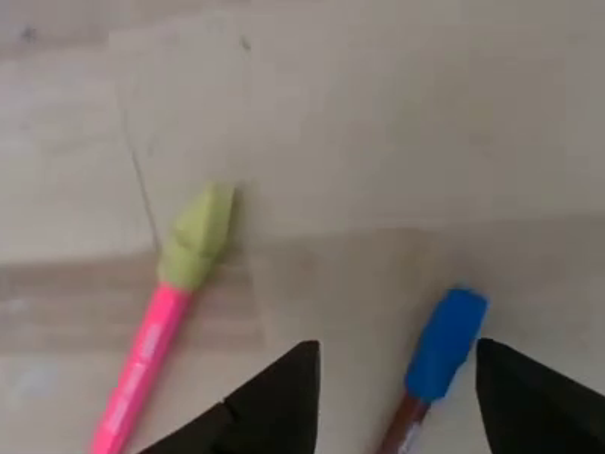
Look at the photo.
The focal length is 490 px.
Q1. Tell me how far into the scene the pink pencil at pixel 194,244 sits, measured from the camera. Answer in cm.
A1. Its depth is about 11.2 cm.

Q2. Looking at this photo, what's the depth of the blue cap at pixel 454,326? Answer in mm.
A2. Estimated at 111 mm.

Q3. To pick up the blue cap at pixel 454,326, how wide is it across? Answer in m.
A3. About 0.011 m, judging by the image.

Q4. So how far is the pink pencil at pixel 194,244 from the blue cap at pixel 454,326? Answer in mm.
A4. Best guess: 62 mm.

